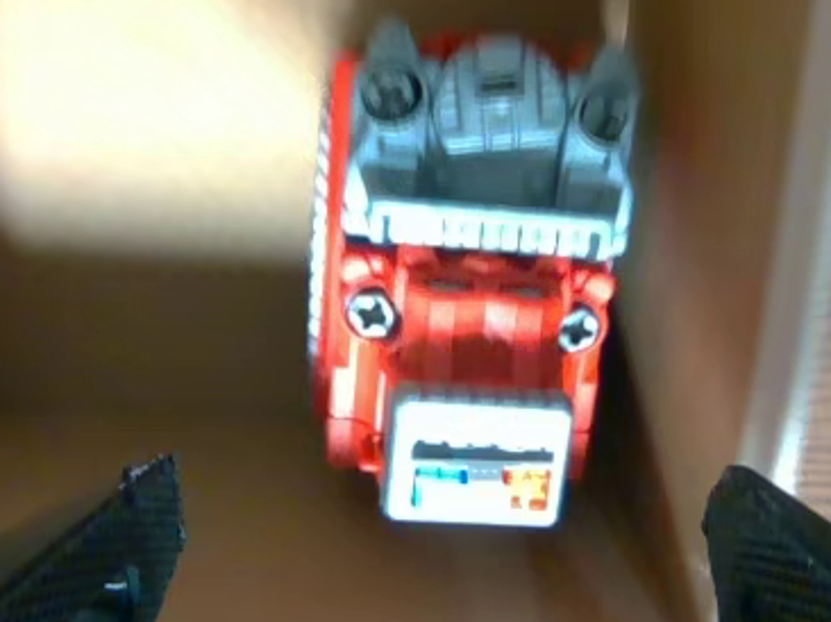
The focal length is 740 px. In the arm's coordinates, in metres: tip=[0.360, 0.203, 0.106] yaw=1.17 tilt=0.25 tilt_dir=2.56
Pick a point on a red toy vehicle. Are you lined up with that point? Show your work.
Red toy vehicle: pixel (473, 187)
Spot straight below the gripper: (429, 419)
Offset right in the image ≈ 0.008 m
Offset up in the image ≈ 0.038 m
Image right, in the arm's axes = (cos(yaw), sin(yaw)) = (cos(1.17), sin(1.17)) = (0.390, 0.921)
Image up, in the arm's axes = (-sin(yaw), cos(yaw)) = (-0.921, 0.390)
Move = offset right * image right + offset up * image up = 0.008 * (0.390, 0.921) + 0.038 * (-0.921, 0.390) = (-0.032, 0.022) m
Target = tip + move = (0.360, 0.203) + (-0.032, 0.022) = (0.328, 0.225) m
Distance to move = sqrt((-0.032)^2 + 0.022^2) = 0.039 m
Lined up (within 0.02 m)? 0.039 >= 0.02, so no
